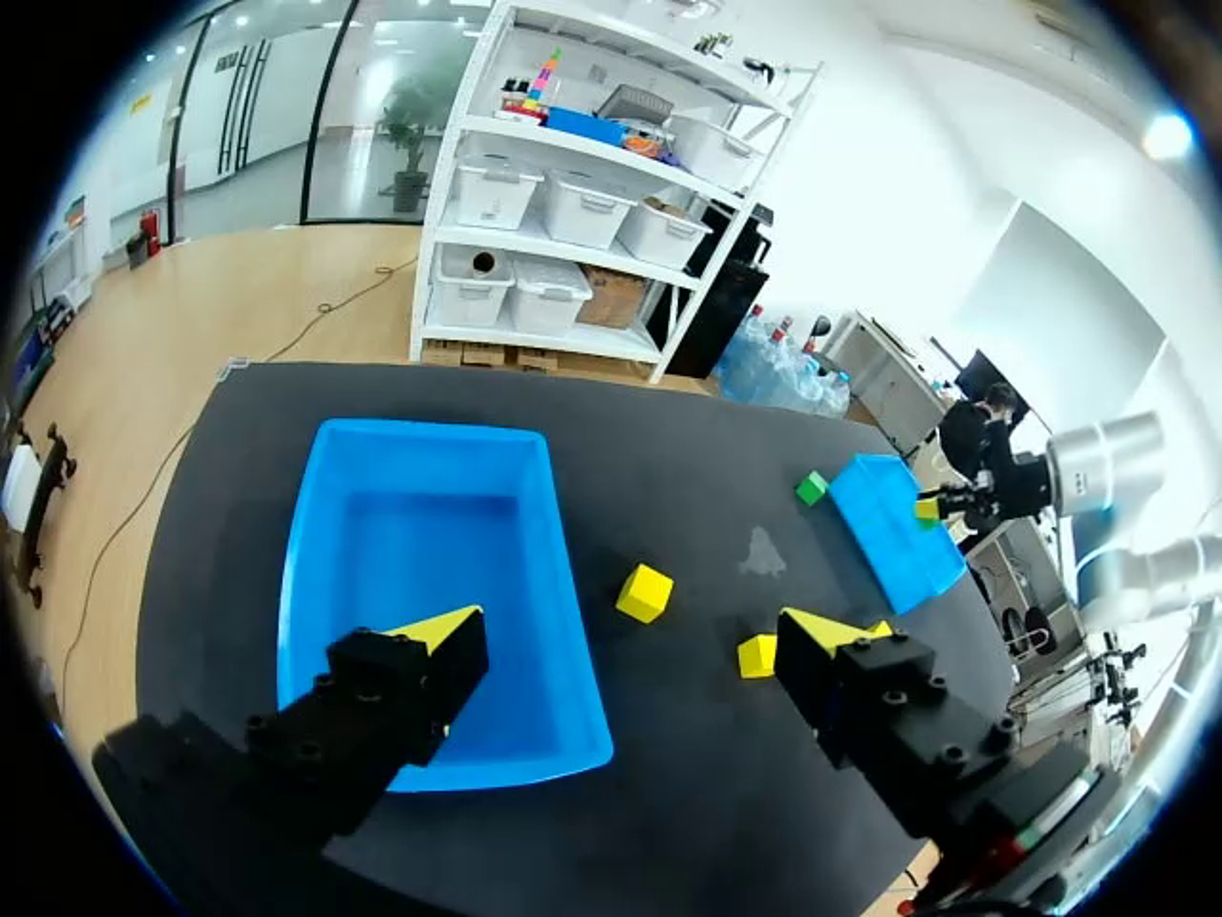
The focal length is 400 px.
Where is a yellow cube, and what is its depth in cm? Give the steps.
Location: (646, 591)
Endpoints: (634, 617), (657, 571)
Size in the image = √((657 - 634)² + (617 - 571)²) = 51 px
True size ≈ 4.0 cm
Depth = focal length × true size / size in the image = 400 × 4.0 / 51 = 31.4 cm
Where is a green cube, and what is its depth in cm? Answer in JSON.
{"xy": [812, 488], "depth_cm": 48.8}
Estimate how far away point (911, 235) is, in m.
2.088
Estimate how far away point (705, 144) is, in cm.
106.2
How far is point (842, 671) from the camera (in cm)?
7.3
